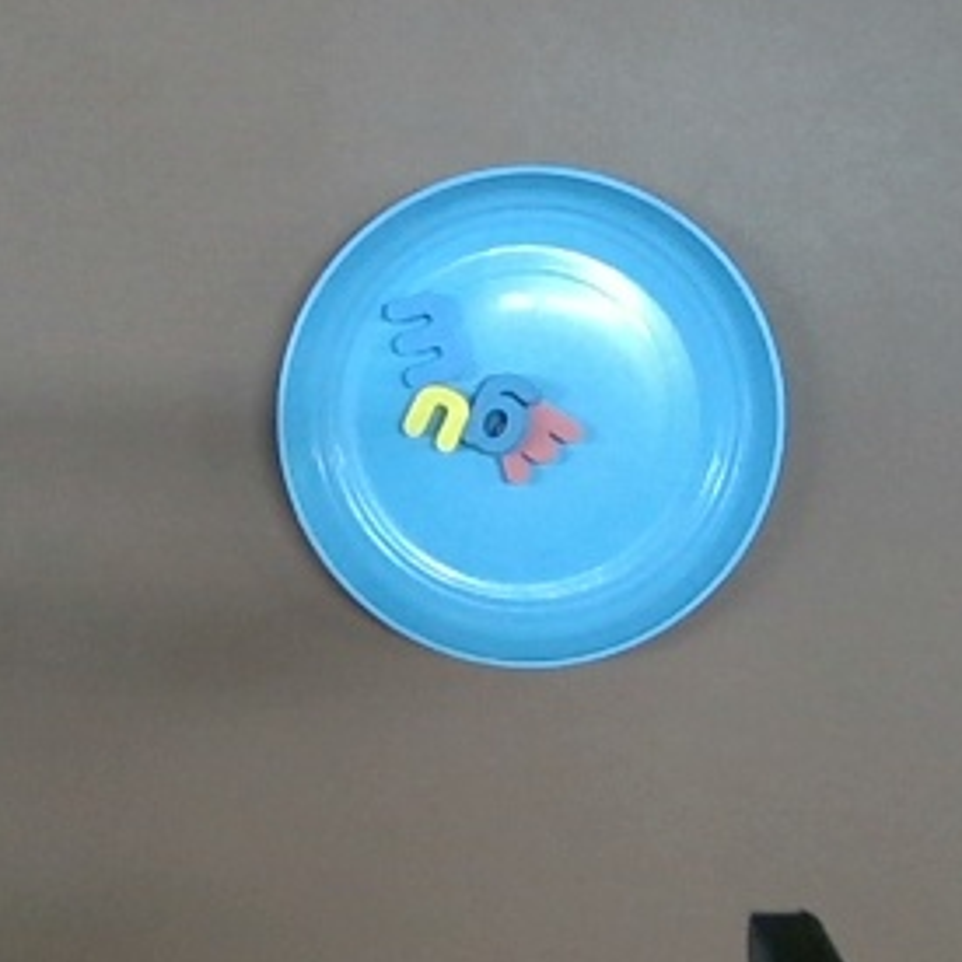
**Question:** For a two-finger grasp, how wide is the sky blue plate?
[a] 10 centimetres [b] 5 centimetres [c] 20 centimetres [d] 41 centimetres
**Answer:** [c]

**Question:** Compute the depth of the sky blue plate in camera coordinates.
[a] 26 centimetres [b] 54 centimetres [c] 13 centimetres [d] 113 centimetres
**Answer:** [b]

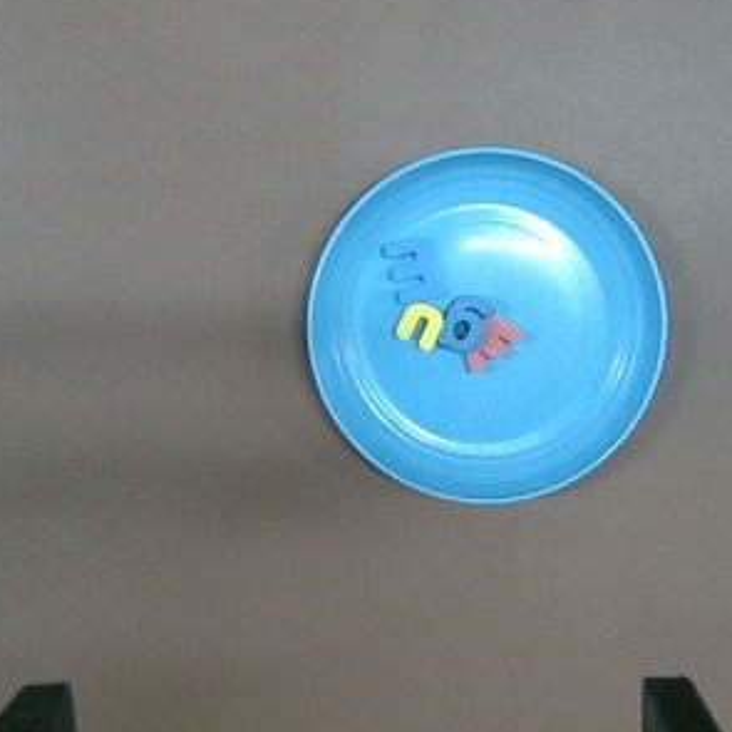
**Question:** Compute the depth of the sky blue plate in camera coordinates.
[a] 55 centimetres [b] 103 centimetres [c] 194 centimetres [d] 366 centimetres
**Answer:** [a]

